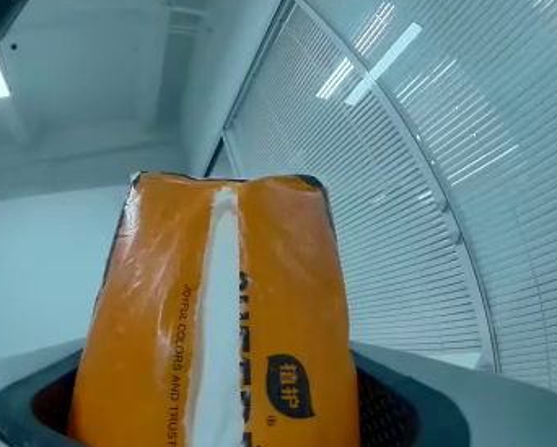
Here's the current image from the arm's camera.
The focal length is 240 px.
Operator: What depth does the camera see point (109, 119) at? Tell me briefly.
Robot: It's about 2.3 m away.
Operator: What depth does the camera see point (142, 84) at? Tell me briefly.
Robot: It's about 2.0 m away.
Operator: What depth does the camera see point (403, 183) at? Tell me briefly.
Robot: It's about 0.8 m away.
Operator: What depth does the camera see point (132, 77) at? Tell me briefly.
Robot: It's about 2.0 m away.
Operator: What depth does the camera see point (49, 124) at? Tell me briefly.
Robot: It's about 1.8 m away.
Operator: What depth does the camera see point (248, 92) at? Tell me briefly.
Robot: It's about 1.5 m away.
